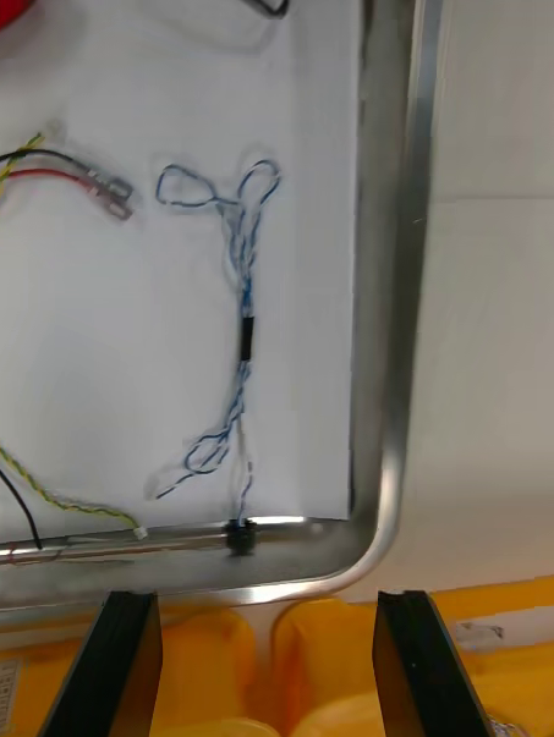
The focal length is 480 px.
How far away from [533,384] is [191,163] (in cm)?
20.0

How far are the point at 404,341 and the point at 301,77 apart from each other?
0.364 ft

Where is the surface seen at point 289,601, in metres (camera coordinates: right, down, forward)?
(0.007, 0.130, 0.266)

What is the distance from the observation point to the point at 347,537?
234 mm

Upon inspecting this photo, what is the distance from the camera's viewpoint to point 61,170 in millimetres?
182

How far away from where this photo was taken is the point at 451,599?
27.8 centimetres

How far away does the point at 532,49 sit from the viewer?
0.20m

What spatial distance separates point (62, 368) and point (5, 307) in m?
0.03

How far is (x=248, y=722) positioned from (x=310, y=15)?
282mm

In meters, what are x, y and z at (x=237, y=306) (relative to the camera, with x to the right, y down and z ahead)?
(-0.017, -0.027, 0.209)

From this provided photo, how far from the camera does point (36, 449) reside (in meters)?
0.21

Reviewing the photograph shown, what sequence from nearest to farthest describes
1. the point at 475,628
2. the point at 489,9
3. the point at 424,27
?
the point at 424,27 < the point at 489,9 < the point at 475,628

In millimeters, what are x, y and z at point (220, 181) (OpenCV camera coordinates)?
(-23, -75, 193)

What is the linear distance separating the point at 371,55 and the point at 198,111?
0.07 metres

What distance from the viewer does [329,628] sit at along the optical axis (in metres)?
0.26

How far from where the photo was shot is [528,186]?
21.9 centimetres

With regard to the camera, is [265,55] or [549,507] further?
[549,507]

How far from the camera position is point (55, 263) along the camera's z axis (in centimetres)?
19.2

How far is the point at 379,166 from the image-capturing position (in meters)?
0.19

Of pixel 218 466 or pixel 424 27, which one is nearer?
pixel 424 27

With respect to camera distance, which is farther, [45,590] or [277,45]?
[45,590]

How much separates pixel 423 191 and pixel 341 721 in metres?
0.22

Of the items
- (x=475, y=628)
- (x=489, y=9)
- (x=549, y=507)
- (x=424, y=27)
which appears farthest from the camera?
(x=549, y=507)
